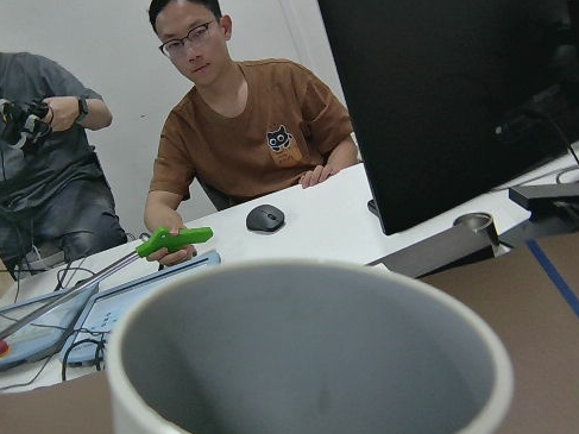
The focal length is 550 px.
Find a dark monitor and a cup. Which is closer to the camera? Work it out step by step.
Dark monitor: pixel (453, 46), depth ≈ 63.2 cm
Cup: pixel (282, 371), depth ≈ 15.3 cm
Compare the depths: 15.3 < 63.2
Closer to the camera: cup
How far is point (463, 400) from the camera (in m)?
0.122
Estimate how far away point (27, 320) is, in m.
1.132
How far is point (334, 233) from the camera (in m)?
1.058
